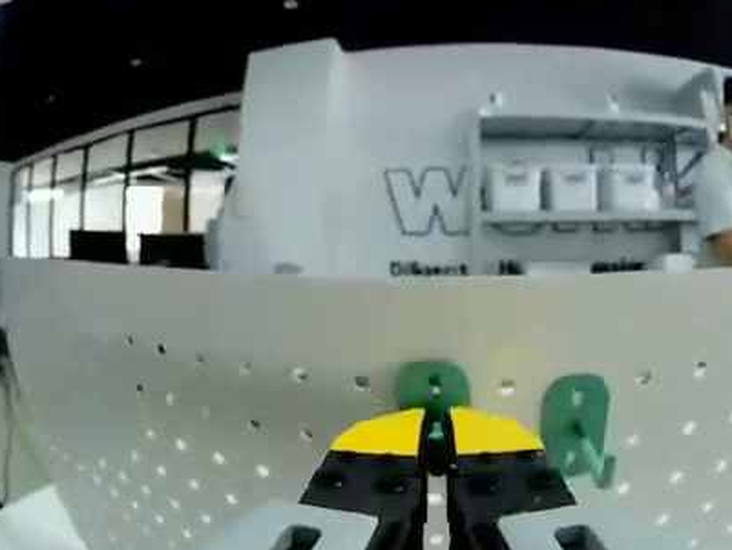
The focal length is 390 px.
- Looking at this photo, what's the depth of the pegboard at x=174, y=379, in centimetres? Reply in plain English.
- The pegboard at x=174, y=379 appears at a camera distance of 17 centimetres.
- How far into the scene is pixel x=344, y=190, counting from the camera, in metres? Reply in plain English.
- The depth of pixel x=344, y=190 is 2.72 metres.
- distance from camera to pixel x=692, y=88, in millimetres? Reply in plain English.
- The estimated depth of pixel x=692, y=88 from the camera is 1721 millimetres.
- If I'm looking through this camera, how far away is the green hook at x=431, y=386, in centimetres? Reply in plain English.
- The distance from the camera to the green hook at x=431, y=386 is 13 centimetres.
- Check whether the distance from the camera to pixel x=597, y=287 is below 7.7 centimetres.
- No.
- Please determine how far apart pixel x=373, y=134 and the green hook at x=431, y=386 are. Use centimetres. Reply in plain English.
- The straight-line distance between pixel x=373, y=134 and the green hook at x=431, y=386 is 271 centimetres.
